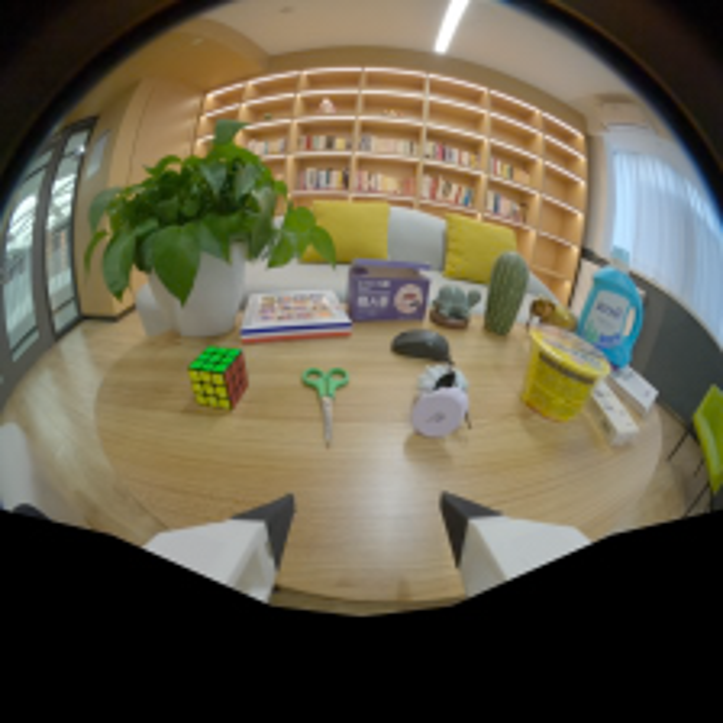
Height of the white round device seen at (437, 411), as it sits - 6.2cm
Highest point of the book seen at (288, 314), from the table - 2.8cm
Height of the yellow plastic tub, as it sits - 9.7cm
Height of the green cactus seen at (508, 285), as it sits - 16.4cm
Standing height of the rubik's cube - 5.5cm
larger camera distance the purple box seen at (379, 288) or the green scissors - the purple box
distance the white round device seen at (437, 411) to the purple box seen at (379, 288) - 31.6cm
